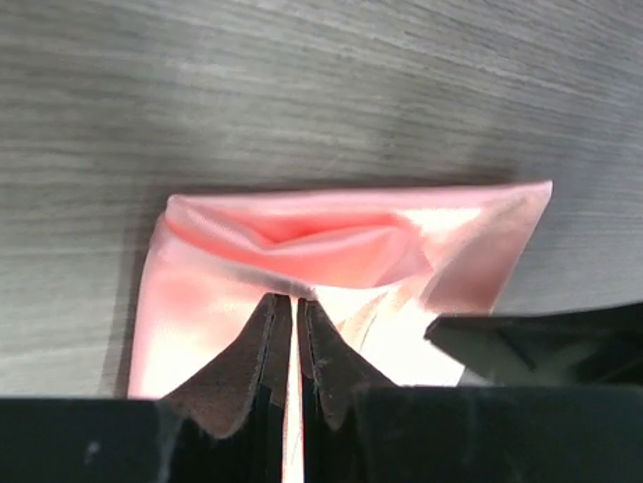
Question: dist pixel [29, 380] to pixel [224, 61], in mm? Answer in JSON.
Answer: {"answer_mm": 106}

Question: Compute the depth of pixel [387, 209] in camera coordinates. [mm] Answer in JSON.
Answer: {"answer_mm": 182}

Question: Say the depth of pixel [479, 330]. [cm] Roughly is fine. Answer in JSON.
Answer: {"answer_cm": 21}

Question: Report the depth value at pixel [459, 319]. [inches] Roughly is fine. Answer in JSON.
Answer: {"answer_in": 9}

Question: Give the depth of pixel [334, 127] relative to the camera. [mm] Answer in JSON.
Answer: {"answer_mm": 156}

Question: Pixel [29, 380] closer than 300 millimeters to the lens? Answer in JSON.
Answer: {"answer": true}

